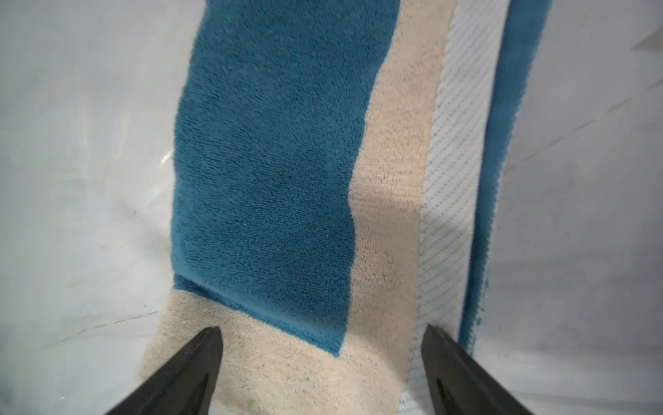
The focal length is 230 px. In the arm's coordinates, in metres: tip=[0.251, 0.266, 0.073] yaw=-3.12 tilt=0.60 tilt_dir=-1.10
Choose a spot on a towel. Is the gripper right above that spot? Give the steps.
Towel: at (273, 179)
Going straight down, the gripper lands at: (343, 313)
Error right in the image ~ -0.032 m
Error up in the image ~ 0.066 m
Image right, in the arm's axes = (cos(yaw), sin(yaw)) = (cos(-3.12), sin(-3.12)) = (-1.000, -0.022)
Image up, in the arm's axes = (-sin(yaw), cos(yaw)) = (0.022, -1.000)
Move = error right * image right + error up * image up = -0.032 * (-1.000, -0.022) + 0.066 * (0.022, -1.000) = (0.033, -0.065) m
New position = tip + move = (0.251, 0.266) + (0.033, -0.065) = (0.284, 0.201) m
Length of the move = sqrt(0.033**2 + (-0.065)**2) = 0.073 m
Lined up (within 0.02 m)? 0.073 >= 0.02, so no
